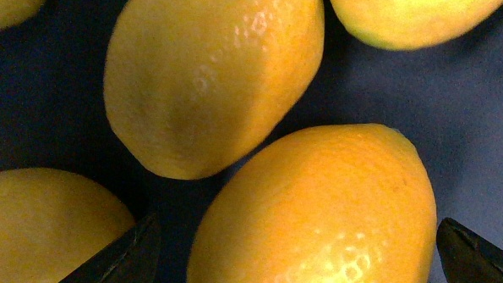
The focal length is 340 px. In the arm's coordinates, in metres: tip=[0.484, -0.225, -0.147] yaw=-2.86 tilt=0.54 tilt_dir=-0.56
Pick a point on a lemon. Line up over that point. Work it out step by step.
Lemon: pixel (313, 241)
Going straight down, the gripper lands at: (297, 228)
Error right in the image ≈ 0.011 m
Error up in the image ≈ 0.007 m (measured parallel to the ground, though from here the point appears below the landing spot)
Image right, in the arm's axes = (cos(yaw), sin(yaw)) = (cos(-2.86), sin(-2.86)) = (-0.961, -0.278)
Image up, in the arm's axes = (-sin(yaw), cos(yaw)) = (0.278, -0.961)
Move = error right × image right + error up × image up = 0.011 × (-0.961, -0.278) + 0.007 × (0.278, -0.961) = (-0.009, -0.010) m
New position = tip + move = (0.484, -0.225) + (-0.009, -0.010) = (0.475, -0.235) m
Distance to move = √((-0.009)² + (-0.010)²) = 0.013 m
Lined up already (within 0.02 m)? 0.013 < 0.02, so yes
